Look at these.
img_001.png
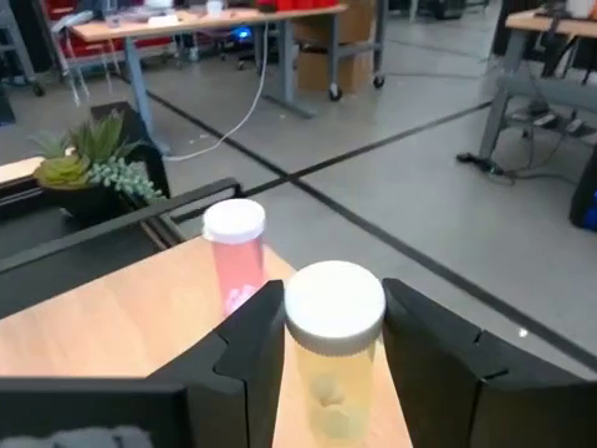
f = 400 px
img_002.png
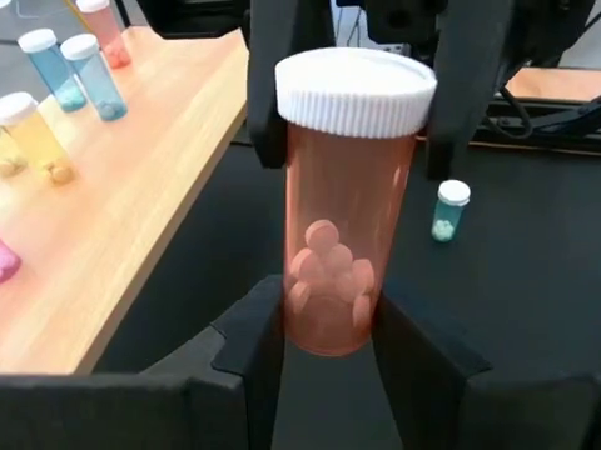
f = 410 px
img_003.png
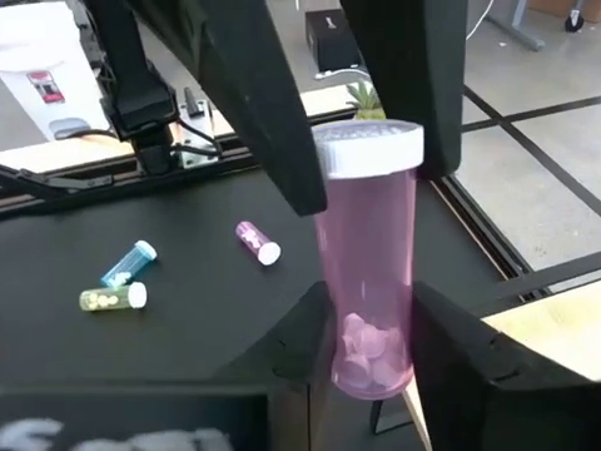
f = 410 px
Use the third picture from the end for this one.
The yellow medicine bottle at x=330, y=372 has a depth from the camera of 0.1 m.
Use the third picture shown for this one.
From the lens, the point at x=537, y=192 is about 1.7 m away.
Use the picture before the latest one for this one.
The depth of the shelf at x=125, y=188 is 0.3 m.
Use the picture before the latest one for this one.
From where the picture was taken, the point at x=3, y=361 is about 0.2 m away.
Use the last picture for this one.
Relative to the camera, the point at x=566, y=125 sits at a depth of 2.0 m.
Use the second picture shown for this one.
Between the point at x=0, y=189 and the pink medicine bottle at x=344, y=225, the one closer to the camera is the pink medicine bottle at x=344, y=225.
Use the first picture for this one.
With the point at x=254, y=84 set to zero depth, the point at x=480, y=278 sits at -2.2 m.
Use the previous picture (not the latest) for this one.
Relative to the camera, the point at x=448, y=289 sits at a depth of 0.4 m.
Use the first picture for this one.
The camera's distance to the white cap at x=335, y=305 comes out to 0.1 m.
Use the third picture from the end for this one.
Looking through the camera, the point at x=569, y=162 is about 2.5 m away.
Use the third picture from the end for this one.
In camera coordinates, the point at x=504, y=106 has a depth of 2.3 m.
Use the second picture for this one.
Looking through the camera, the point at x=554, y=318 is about 0.3 m away.
